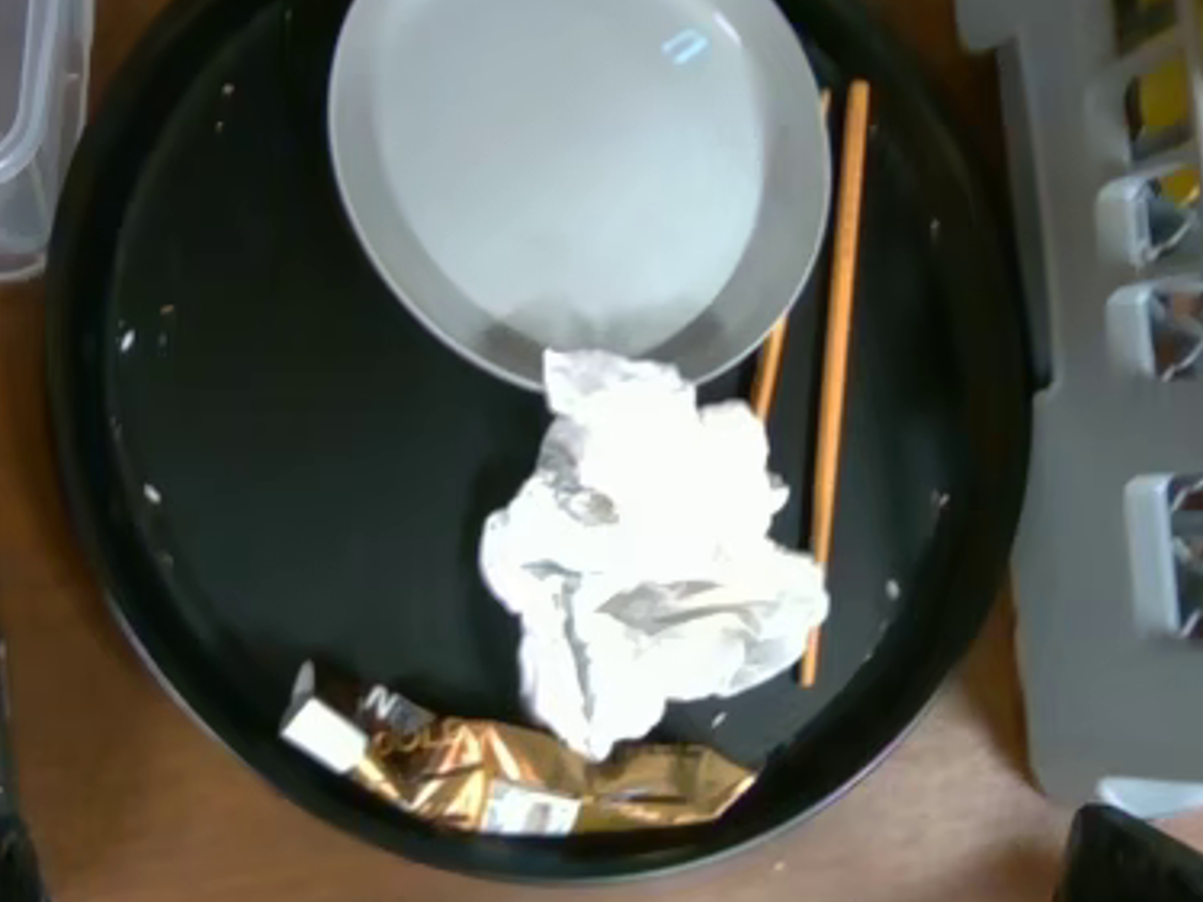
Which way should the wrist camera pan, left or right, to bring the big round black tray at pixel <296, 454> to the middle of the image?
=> Left
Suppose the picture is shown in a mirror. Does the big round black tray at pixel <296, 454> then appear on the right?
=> Yes
